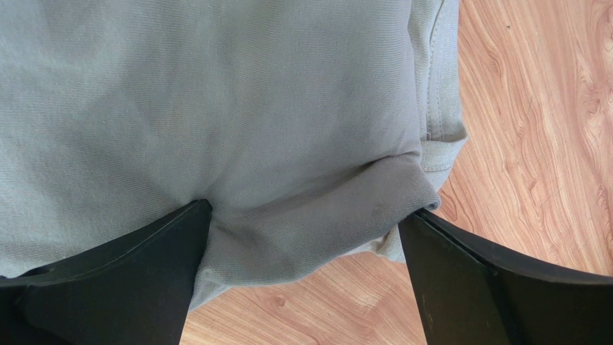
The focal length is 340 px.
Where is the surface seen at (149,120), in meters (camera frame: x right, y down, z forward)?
(-0.059, -0.020, 0.125)

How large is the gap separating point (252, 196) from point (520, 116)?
0.193 meters

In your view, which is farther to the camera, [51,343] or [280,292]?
[280,292]

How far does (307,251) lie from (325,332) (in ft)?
0.356

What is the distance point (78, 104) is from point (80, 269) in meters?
0.065

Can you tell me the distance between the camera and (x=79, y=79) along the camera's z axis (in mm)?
111

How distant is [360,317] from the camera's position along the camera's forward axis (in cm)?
23.2

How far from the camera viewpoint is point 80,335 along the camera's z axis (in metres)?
0.067

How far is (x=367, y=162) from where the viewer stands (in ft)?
0.506

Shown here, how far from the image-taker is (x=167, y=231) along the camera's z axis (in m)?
0.108

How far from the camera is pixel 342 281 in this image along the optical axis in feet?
0.699

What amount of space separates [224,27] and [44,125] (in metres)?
0.072

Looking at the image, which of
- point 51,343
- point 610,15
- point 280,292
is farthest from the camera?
point 610,15

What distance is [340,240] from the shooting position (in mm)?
144

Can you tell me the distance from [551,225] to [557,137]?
0.087 m

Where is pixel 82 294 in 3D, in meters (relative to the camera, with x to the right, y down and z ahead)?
(-0.045, 0.025, 0.067)

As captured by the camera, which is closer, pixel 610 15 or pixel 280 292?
pixel 280 292

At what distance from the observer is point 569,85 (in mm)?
237

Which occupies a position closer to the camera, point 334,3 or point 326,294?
point 334,3

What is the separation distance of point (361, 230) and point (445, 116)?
84mm

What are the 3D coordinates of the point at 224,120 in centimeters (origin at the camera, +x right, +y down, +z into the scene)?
(-3.4, -2.1, 13.7)

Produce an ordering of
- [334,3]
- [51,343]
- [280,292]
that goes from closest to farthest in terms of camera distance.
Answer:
1. [51,343]
2. [334,3]
3. [280,292]

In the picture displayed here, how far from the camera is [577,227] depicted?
0.312 meters
